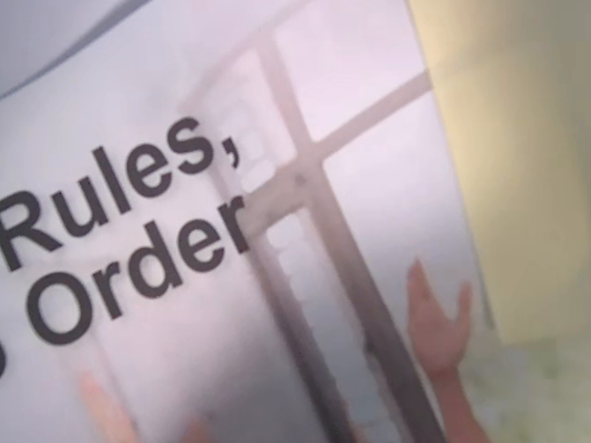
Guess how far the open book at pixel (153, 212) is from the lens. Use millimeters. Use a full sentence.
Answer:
Measured from the camera, the open book at pixel (153, 212) is 96 mm away.
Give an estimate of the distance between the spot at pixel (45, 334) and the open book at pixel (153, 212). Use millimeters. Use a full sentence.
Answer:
A string stretched from the spot at pixel (45, 334) to the open book at pixel (153, 212) would measure 25 mm.
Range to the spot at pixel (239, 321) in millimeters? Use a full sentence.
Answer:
The spot at pixel (239, 321) has a depth from the camera of 95 mm.
